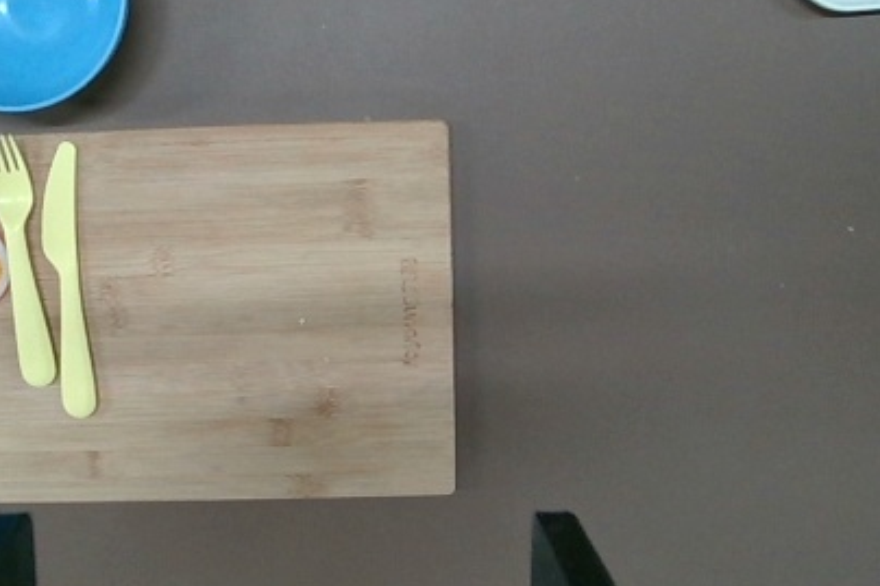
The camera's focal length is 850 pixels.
If the gripper were to line up with the bamboo cutting board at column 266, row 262, would it shift left or right?
left
Looking at this photo, what's the depth of the bamboo cutting board in centimeters? Just the number.
52.6
